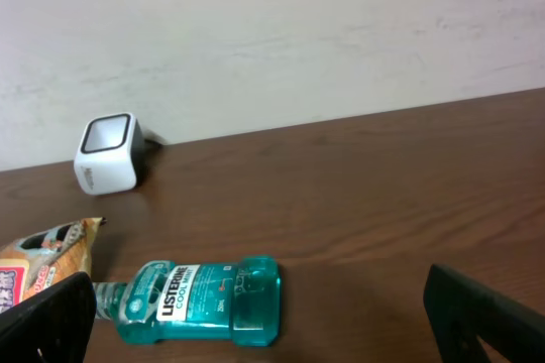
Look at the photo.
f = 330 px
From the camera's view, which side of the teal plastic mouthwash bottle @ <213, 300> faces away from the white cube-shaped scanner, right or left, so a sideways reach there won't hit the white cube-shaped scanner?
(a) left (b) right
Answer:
(b) right
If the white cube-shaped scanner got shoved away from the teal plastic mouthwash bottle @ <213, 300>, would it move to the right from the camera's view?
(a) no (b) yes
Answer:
(a) no
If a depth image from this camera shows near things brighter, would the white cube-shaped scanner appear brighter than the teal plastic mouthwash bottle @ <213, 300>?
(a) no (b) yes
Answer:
(a) no
